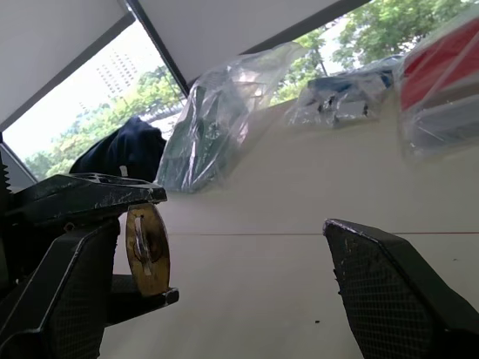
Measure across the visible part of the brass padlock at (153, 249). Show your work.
Actual size ≈ 1.4 cm
Endpoints: (127, 253), (168, 247)
Apparent size = √((168 − 127)² + (253 − 247)²) = 41 px
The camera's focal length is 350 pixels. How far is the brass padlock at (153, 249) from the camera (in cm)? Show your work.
Depth = focal length × actual size ÷ apparent size = 350 × 1.4 ÷ 41 = 12.0 cm
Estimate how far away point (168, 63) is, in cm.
98.9
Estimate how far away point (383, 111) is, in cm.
41.7
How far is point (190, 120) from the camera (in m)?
0.580
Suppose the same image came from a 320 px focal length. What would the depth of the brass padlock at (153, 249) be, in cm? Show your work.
Depth = focal length × actual size ÷ apparent size = 320 × 1.4 ÷ 41 = 10.9 cm
